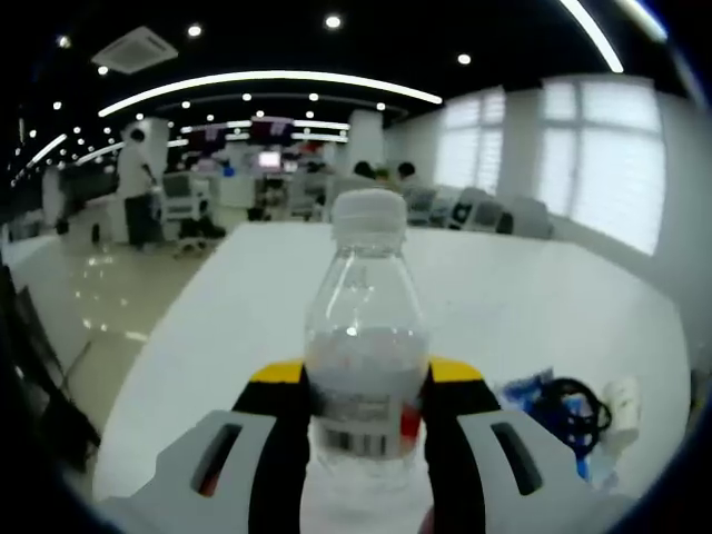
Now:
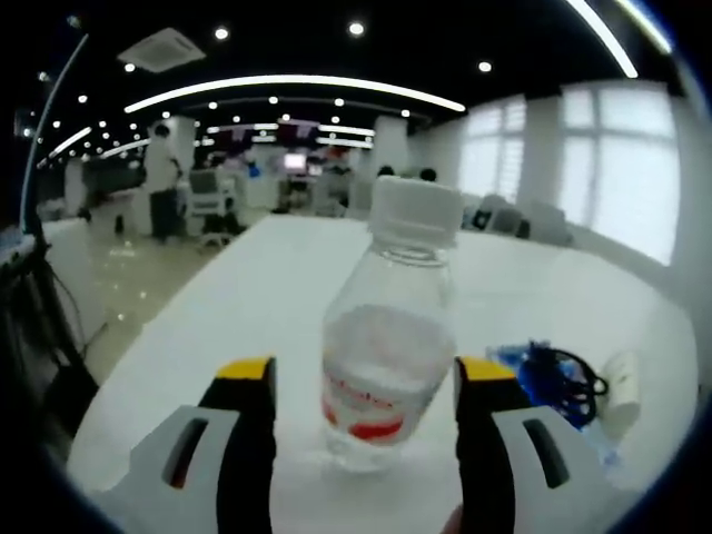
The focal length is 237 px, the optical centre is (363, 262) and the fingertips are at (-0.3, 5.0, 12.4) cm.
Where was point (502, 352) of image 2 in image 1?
[508, 387]
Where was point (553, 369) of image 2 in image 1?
[560, 405]
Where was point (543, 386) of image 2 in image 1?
[549, 423]
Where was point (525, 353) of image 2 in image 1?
[533, 389]
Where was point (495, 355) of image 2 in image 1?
[502, 392]
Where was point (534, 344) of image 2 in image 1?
[540, 379]
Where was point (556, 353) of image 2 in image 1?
[562, 384]
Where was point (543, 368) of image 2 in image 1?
[550, 405]
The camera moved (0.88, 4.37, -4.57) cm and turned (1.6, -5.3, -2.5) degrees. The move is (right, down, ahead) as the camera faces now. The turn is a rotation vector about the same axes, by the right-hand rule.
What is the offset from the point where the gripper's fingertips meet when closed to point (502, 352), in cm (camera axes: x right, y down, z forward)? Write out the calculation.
In image 1: (508, 387)
Lens distortion: too large to triangulate
Estimated depth ~ 22.3 cm
Right of the camera ~ 15.9 cm
Down from the camera ~ 10.3 cm
Offset = (right, down, depth) - fingertips = (15.9, 10.3, 22.3) - (-0.3, 5.0, 12.4) = (16.2, 5.3, 9.9) cm
If I closed now, would that point be between the fingertips? no
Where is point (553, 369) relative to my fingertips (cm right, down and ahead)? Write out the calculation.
In image 1: (560, 405)
Lens distortion: too large to triangulate
Estimated depth ~ 15.4 cm
Right of the camera ~ 18.3 cm
Down from the camera ~ 10.3 cm
Offset = (right, down, depth) - fingertips = (18.3, 10.3, 15.4) - (-0.3, 5.0, 12.4) = (18.6, 5.3, 3.0) cm
If I closed now, would that point be between the fingertips? no
